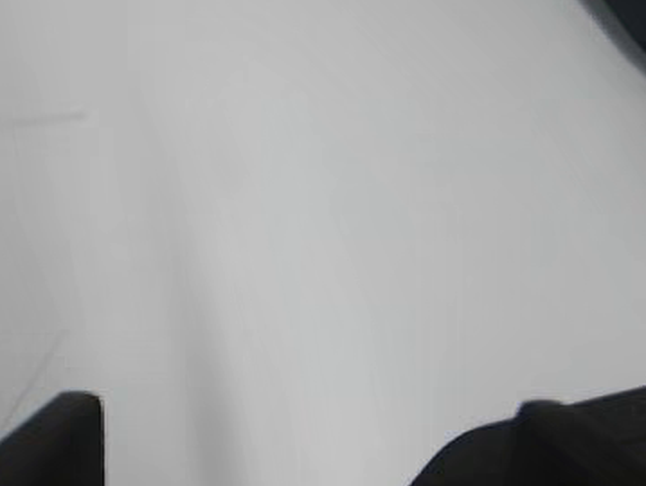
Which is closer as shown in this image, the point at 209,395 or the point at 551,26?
the point at 209,395

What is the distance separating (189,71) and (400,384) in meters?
0.157

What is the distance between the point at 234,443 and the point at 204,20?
0.181 metres

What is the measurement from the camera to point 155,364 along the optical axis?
328 millimetres

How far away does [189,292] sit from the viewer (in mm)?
340

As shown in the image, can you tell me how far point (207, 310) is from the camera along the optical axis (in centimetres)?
33.8

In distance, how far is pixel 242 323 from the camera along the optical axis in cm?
33.9

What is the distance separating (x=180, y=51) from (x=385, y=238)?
11.8 centimetres

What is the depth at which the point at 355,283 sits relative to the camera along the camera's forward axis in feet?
1.151

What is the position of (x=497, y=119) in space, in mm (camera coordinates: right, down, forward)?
(75, -53, 387)

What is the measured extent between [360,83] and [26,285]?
16.2cm

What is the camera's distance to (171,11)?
38.3 centimetres

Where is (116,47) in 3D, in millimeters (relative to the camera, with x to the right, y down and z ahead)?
(-87, -82, 373)

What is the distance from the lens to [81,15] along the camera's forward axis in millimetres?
376

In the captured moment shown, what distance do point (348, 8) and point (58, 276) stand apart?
0.173 metres

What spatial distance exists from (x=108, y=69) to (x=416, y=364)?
0.175m

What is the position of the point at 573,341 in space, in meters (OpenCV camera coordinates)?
(0.099, 0.039, 0.354)

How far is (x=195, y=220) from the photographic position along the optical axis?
1.151ft

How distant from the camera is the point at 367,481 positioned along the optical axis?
12.74 inches
